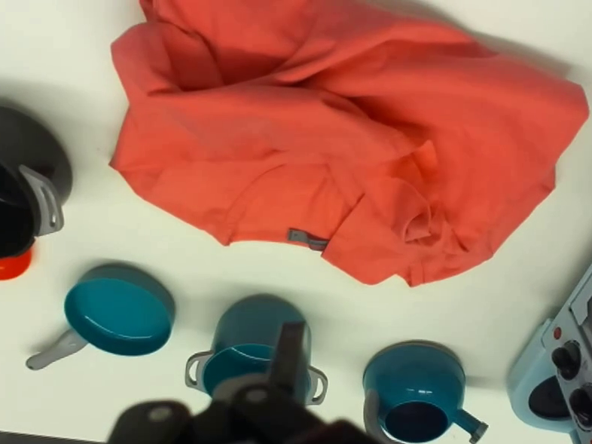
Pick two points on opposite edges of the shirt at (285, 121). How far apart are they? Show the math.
True size ≈ 37.9 cm
Edges: (118, 75), (549, 194)
Size in pixels = sqrt((549 - 118)^2 + (194 - 75)^2) = 447 px
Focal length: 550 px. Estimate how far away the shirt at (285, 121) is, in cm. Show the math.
Depth = focal length * true size / size in pixels = 550 * 37.9 / 447 = 46.6 cm
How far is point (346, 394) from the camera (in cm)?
72.0
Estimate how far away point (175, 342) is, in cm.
66.3
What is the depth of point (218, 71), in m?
0.435
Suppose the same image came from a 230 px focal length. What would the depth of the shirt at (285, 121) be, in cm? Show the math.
Depth = focal length * true size / size in pixels = 230 * 37.9 / 447 = 19.5 cm
